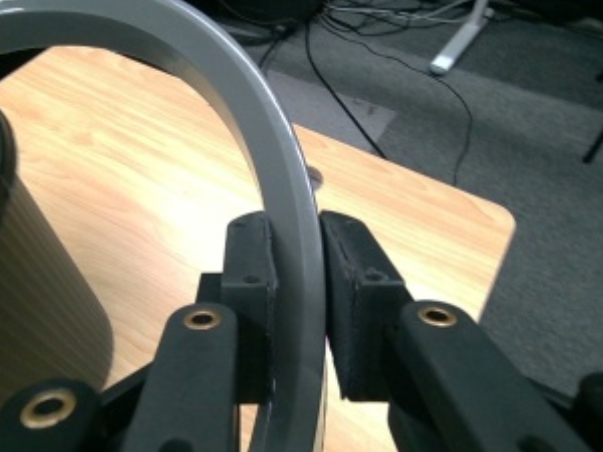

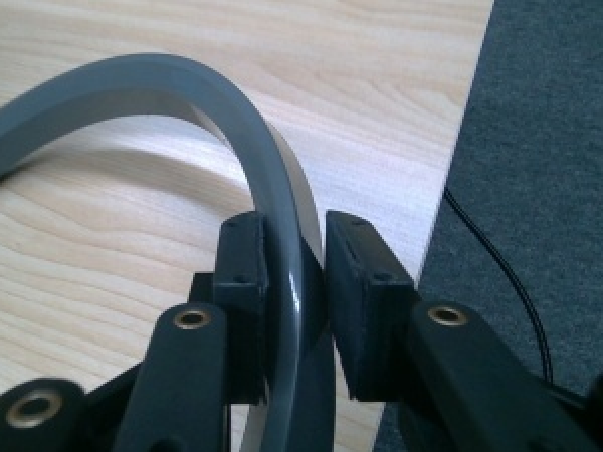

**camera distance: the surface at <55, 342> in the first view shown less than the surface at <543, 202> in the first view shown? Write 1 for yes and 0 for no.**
1

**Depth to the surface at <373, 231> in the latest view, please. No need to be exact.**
Somewhere near 10 centimeters.

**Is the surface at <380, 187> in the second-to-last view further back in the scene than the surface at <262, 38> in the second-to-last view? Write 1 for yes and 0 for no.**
0

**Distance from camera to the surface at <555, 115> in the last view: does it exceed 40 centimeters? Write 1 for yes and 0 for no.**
1

